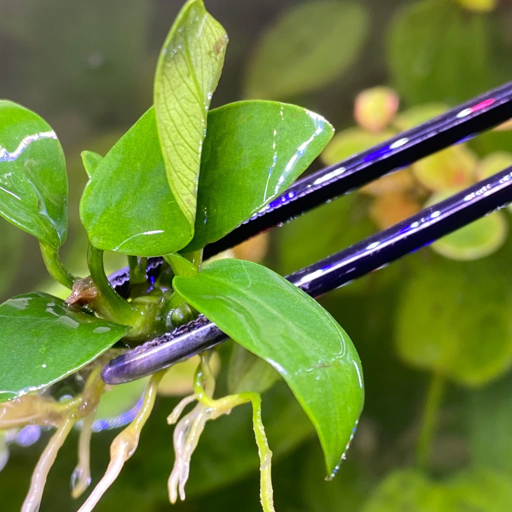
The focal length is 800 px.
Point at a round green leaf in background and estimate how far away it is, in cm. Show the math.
Location: (307, 48)
Edges: (245, 91), (365, 9)
Size in the image = sqrt((365 - 245)^2 + (91 - 9)^2) = 145 px
Real size: about 2.5 cm
Distance = focal length * real size / size in the image = 800 * 2.5 / 145 = 13.8 cm
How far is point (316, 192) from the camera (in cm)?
8.6
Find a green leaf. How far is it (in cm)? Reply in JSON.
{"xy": [188, 96], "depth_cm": 6.8}
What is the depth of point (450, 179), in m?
0.12
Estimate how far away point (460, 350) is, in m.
0.10
